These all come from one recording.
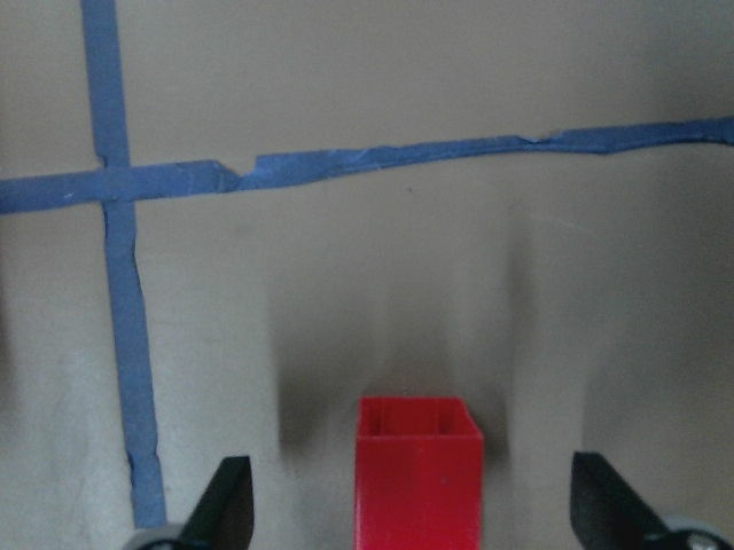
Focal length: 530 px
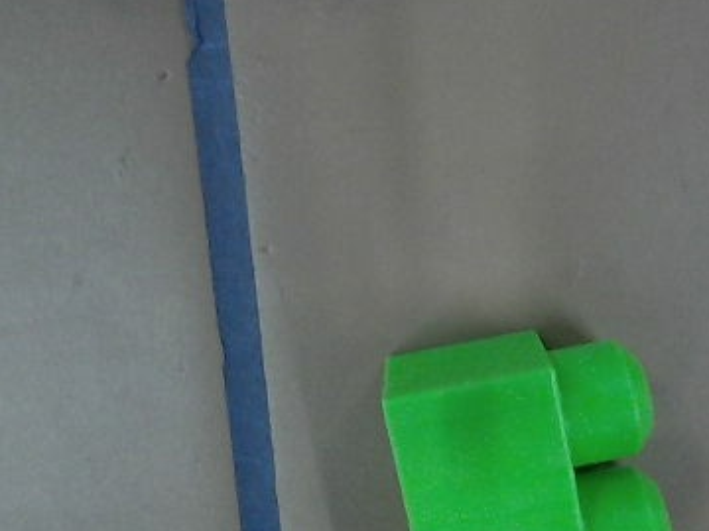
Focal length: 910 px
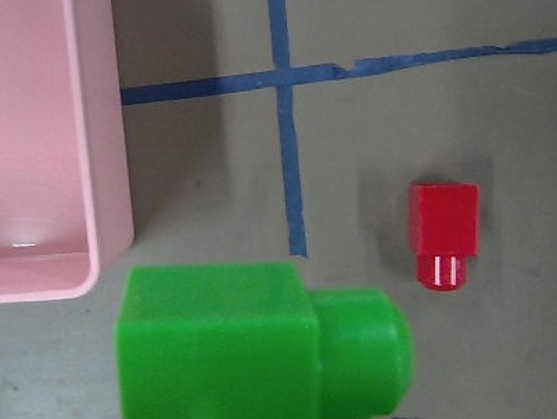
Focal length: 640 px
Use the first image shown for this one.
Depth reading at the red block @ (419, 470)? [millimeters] approx. 129 mm
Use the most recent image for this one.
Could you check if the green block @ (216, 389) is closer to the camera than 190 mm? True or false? true
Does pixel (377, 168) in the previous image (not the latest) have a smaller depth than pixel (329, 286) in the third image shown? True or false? true
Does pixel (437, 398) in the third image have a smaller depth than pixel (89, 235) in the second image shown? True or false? false
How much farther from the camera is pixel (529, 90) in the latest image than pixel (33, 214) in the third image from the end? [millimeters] 214 mm
